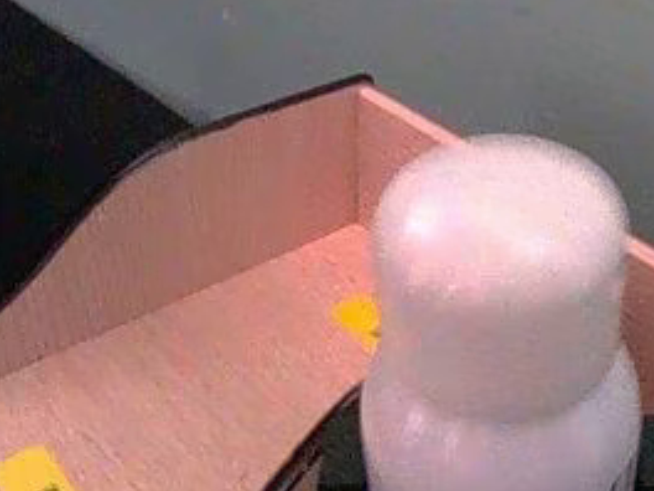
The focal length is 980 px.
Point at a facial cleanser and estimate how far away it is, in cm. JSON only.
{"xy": [499, 390], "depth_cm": 11.8}
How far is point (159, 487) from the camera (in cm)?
24.4
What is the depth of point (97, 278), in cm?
28.4
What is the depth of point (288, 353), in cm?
28.9
